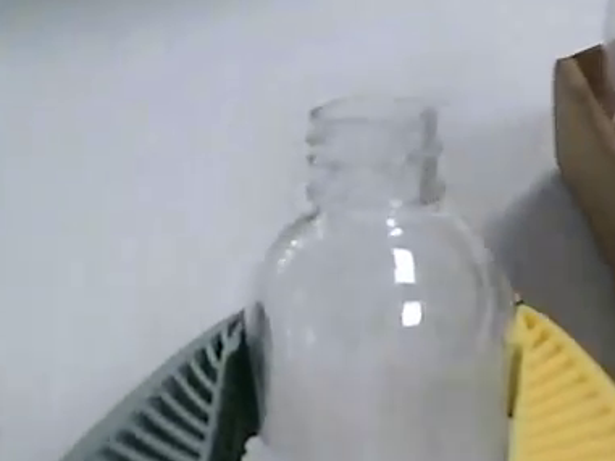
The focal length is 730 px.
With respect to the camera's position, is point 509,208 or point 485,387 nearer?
point 485,387

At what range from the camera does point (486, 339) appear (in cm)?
10.7

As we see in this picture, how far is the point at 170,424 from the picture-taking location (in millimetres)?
98

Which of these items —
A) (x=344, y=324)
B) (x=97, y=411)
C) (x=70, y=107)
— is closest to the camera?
(x=344, y=324)

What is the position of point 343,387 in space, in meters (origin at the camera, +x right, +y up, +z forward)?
(0.005, -0.022, 0.104)

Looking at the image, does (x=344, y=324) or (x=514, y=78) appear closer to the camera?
(x=344, y=324)

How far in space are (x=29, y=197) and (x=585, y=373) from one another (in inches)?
10.29

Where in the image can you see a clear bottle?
(383, 357)

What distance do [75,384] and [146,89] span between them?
13.9cm

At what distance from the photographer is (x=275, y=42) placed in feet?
1.072

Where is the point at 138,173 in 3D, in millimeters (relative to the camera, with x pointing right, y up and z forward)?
(-70, 24, 303)

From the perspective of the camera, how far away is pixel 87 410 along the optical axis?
24.9 centimetres

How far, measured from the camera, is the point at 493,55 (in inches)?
11.43

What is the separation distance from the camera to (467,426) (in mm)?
105

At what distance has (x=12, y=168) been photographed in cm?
32.4

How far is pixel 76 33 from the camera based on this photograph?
0.368 meters

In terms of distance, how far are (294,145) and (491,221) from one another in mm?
86

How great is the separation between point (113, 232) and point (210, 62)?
0.307 ft
